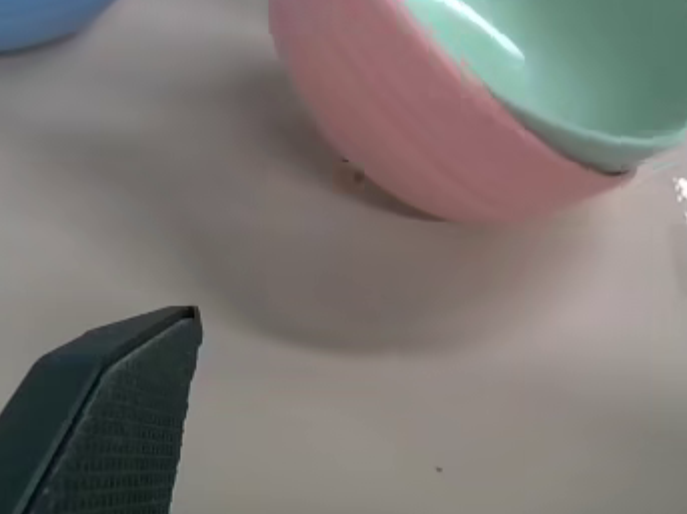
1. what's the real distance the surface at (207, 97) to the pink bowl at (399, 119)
4 in.
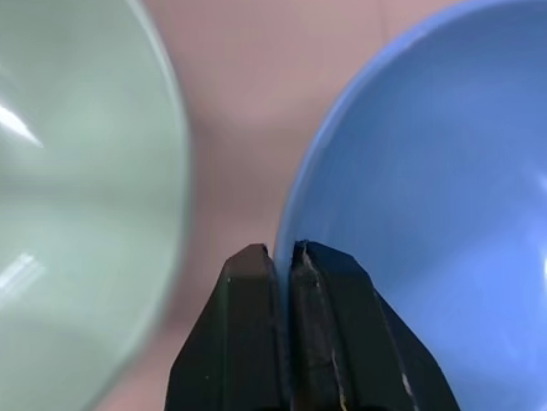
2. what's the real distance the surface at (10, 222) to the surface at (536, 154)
6 in.
